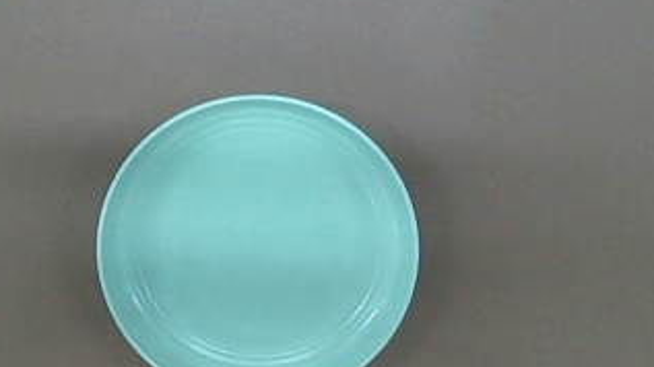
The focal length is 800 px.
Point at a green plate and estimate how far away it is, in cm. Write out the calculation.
Position in the image: (260, 229)
Edges: (97, 249), (417, 249)
Size in pixels = 417 - 97 = 320 px
Actual size: about 19.6 cm
Depth = focal length * actual size / size in pixels = 800 * 19.6 / 320 = 49.0 cm
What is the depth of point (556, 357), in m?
0.523
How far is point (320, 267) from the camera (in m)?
0.511
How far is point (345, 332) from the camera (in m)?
0.511
